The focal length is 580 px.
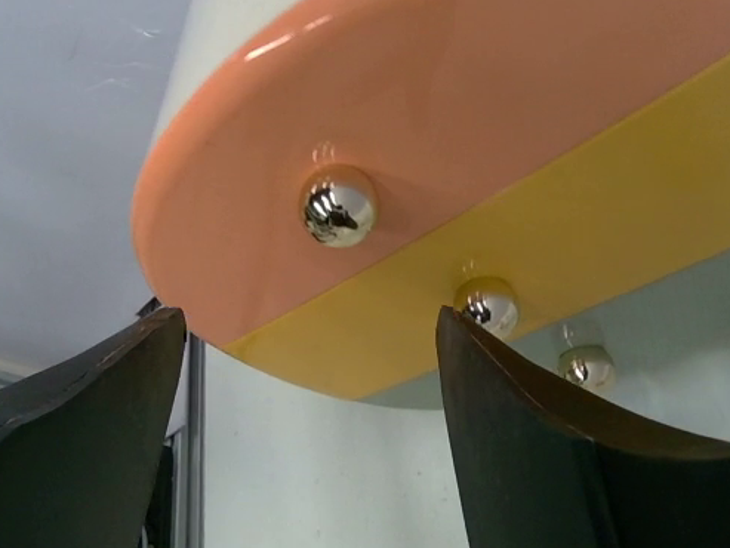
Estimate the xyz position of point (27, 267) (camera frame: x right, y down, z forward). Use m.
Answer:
(-0.391, -0.008, 0.648)

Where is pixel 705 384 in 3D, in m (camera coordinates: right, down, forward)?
(0.156, 0.050, 0.273)

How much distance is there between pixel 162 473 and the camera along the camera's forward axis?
568 mm

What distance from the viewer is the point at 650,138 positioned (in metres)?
0.15

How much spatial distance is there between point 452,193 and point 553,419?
0.324 ft

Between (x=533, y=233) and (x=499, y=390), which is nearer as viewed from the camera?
(x=499, y=390)

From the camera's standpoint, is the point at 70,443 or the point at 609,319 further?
the point at 609,319

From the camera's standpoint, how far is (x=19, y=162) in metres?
0.54

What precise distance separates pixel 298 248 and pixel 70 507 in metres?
0.12

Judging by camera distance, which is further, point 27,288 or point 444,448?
point 27,288

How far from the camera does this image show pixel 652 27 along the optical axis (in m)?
0.13

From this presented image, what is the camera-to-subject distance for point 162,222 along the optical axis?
6.96 inches

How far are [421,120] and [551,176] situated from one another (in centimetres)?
4.2

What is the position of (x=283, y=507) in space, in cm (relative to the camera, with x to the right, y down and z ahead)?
(-6.1, 17.4, 43.3)

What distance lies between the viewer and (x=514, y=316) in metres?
0.20

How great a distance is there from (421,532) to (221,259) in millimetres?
233

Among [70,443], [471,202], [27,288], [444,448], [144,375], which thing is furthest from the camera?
[27,288]

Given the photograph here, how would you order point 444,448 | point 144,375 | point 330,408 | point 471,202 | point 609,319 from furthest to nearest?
point 330,408, point 444,448, point 609,319, point 471,202, point 144,375

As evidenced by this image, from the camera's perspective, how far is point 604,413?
8.5 cm

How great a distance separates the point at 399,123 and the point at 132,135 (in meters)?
0.47

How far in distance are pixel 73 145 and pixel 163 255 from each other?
429mm

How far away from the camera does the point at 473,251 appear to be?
19.0cm

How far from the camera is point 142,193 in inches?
6.70
